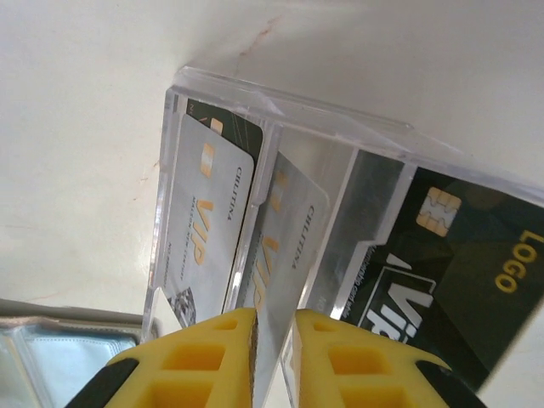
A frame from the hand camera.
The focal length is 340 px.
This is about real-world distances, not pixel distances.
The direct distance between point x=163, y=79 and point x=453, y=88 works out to 112 mm.
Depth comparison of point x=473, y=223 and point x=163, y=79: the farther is point x=163, y=79.
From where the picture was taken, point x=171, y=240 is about 147 mm away.
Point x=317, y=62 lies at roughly 125 mm from the camera.
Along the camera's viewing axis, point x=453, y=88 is 120 mm out.
